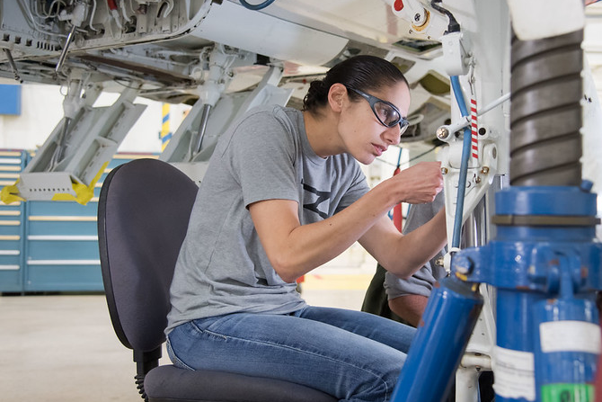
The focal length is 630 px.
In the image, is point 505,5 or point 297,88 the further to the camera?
point 297,88

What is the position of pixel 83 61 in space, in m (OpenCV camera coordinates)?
(-1.36, -0.87, 3.98)

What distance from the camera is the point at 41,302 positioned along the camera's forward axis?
622 centimetres

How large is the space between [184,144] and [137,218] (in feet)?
7.50

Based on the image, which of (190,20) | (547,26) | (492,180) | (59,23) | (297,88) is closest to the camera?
(547,26)

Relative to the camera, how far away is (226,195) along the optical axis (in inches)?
54.9

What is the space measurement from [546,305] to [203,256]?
927 mm

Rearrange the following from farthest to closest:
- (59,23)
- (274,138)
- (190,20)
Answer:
(59,23) > (190,20) > (274,138)

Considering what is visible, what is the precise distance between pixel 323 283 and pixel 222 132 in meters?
4.29

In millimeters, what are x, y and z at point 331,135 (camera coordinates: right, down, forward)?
(71, -151, 1443)

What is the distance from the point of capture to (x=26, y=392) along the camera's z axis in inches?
121

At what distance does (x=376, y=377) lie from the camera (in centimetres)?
109

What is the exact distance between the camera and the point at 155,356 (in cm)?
149

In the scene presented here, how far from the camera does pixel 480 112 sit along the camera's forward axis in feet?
3.50

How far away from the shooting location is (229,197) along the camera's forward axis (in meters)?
1.39

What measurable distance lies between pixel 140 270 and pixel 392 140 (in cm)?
64

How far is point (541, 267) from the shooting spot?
555 mm

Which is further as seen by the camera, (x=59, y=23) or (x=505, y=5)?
(x=59, y=23)

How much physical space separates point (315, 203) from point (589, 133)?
65 centimetres

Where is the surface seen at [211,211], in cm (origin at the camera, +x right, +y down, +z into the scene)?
(-20, 2, 140)

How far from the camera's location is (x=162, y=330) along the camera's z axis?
58.0 inches

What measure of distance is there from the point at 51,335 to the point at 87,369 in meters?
1.12

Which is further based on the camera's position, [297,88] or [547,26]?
[297,88]
